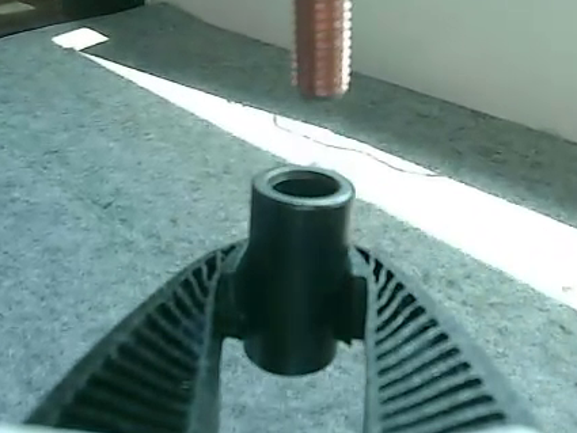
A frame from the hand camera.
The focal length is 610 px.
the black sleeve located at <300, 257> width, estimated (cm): 2
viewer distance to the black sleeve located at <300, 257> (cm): 11
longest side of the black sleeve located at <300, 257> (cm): 4
